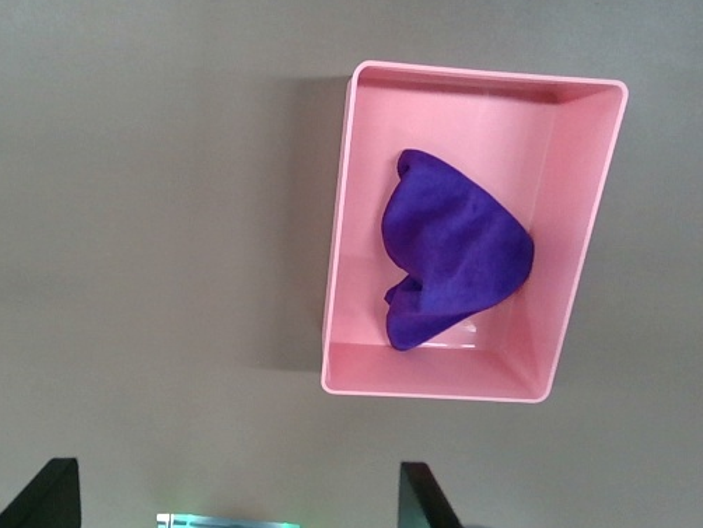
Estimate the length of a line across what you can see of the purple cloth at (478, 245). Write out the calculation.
Real size: about 15.9 cm
Edges: (387, 251), (532, 243)
Apparent size = sqrt((532 - 387)^2 + (251 - 243)^2) = 145 px
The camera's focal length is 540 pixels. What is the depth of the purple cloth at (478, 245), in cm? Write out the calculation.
Depth = focal length * real size / apparent size = 540 * 15.9 / 145 = 59.2 cm
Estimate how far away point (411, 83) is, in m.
0.55
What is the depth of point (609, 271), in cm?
62.5
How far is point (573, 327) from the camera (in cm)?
64.8
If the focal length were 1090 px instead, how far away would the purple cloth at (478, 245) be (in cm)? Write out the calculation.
Depth = focal length * real size / apparent size = 1090 * 15.9 / 145 = 119.5 cm
